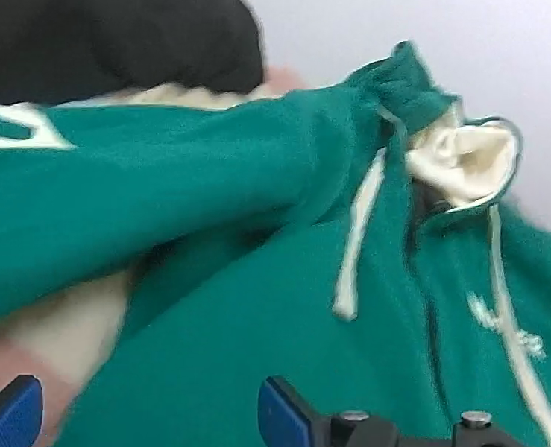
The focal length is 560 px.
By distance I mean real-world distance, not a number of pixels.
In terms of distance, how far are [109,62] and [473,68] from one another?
139.4 cm

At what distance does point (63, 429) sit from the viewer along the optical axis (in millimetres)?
173

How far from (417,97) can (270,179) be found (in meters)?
0.37

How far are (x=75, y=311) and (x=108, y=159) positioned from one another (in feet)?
0.23

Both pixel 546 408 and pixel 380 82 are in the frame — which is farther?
pixel 380 82

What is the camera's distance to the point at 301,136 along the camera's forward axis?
0.36 metres

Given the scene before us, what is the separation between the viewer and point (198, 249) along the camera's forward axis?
0.869 ft

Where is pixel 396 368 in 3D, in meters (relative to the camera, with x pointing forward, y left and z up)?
(0.329, -0.076, -0.086)

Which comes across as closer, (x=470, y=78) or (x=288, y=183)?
(x=288, y=183)

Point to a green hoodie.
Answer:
[227, 357]

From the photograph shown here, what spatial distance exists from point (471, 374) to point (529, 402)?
0.216 ft

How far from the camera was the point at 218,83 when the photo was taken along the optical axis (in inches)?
20.18

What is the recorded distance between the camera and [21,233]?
183 millimetres

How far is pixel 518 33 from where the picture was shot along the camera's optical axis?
1.48m

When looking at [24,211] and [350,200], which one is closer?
[24,211]

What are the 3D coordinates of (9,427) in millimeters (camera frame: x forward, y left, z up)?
(98, 53, -41)

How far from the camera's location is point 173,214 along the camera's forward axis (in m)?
0.23

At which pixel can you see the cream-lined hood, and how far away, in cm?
(462, 160), 60.6 cm

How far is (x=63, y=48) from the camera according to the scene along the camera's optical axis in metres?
0.36
